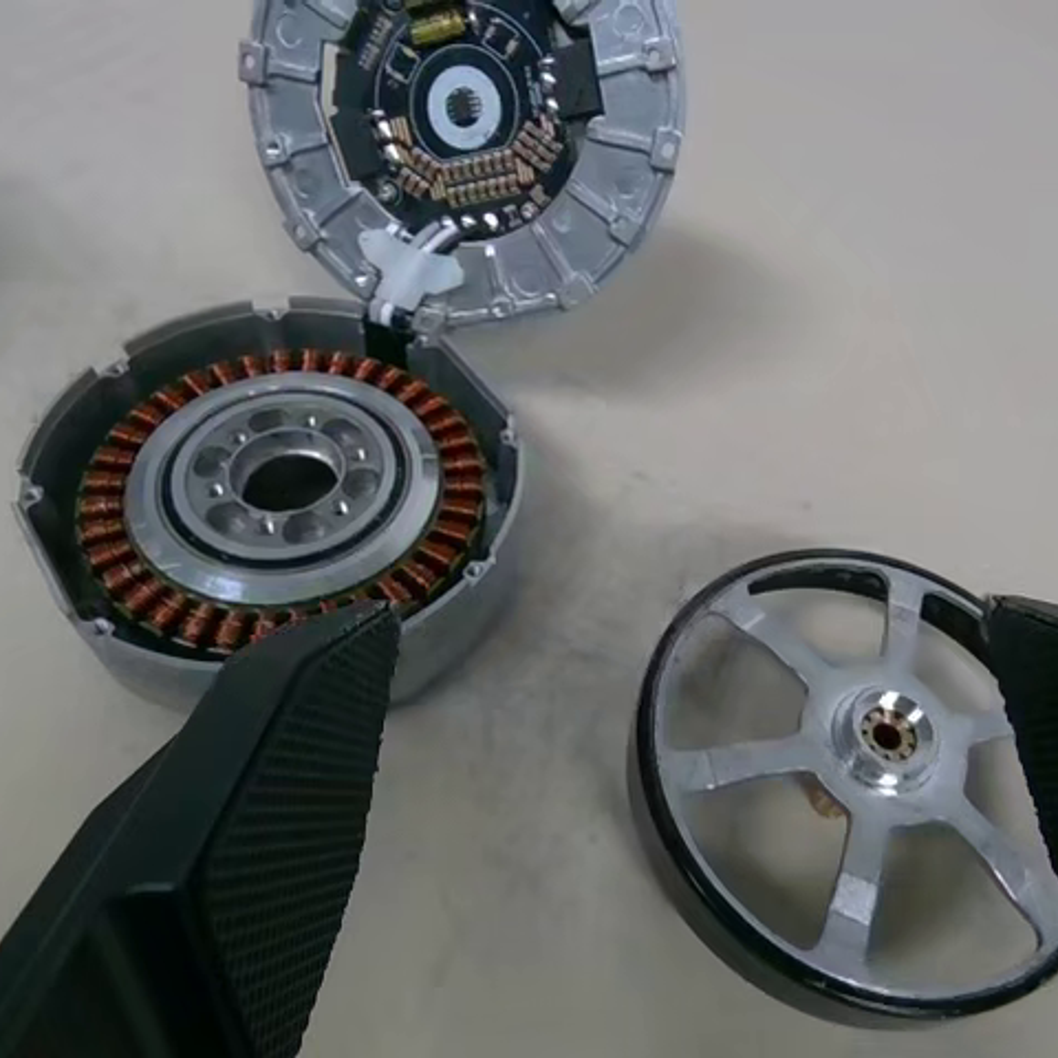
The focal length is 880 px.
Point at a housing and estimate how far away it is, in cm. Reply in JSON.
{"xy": [274, 490], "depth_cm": 17.5}
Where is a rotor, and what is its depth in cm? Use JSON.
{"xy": [867, 779], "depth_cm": 14.5}
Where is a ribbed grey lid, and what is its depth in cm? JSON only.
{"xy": [463, 137], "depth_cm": 18.5}
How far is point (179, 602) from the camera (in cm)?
15.4
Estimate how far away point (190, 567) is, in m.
0.157
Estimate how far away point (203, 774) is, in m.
0.064
